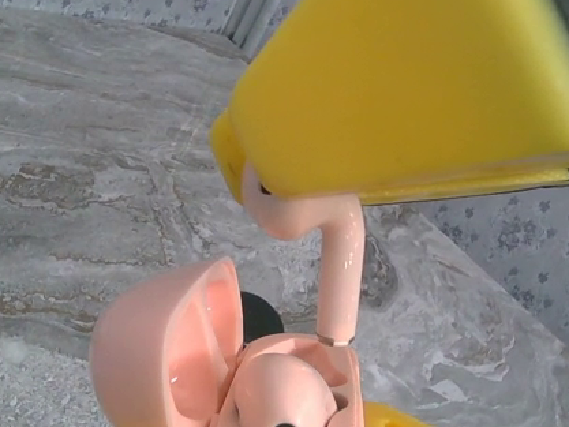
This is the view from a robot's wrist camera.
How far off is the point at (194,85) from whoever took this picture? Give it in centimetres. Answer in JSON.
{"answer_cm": 57.8}

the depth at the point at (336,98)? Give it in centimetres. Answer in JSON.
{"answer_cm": 6.1}

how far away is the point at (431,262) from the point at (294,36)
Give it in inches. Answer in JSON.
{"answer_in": 20.3}

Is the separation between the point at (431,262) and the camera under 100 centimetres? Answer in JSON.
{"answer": true}

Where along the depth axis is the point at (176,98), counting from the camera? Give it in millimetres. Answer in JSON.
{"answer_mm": 533}

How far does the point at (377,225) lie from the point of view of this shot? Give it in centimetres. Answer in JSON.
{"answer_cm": 55.0}

